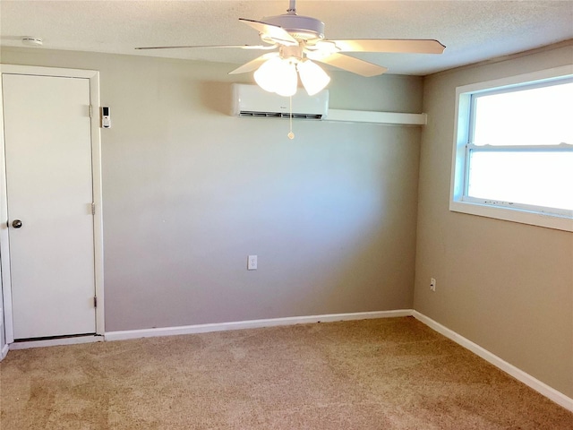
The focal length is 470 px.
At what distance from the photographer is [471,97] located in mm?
3682

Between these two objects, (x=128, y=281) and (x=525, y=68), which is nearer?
(x=525, y=68)

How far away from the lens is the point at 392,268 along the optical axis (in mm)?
4301

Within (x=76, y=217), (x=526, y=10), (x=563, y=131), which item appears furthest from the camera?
(x=76, y=217)

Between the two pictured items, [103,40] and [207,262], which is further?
[207,262]

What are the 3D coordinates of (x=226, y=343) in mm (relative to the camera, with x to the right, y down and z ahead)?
(-460, 993, 3662)

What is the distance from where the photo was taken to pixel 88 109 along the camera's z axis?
3.44 m

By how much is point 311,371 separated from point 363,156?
6.14 ft

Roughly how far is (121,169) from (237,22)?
1.59m

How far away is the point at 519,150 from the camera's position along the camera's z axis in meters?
3.26

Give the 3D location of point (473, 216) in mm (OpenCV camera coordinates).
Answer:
(1414, 10, 3588)

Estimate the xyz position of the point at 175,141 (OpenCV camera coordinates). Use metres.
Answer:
(-0.85, -0.56, 3.65)

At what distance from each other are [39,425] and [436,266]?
3.09 metres

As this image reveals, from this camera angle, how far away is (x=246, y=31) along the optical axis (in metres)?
2.68

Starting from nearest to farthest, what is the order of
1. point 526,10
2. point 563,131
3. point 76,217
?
point 526,10, point 563,131, point 76,217

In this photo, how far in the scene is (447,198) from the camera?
3.88 meters

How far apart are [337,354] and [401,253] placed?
1.24 m

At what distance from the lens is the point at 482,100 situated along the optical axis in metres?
3.62

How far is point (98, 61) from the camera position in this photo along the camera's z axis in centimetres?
342

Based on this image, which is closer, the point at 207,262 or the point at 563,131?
the point at 563,131

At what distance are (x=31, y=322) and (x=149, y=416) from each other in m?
1.47

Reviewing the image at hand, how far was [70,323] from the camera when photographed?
3613 mm

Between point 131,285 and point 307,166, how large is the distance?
5.61ft
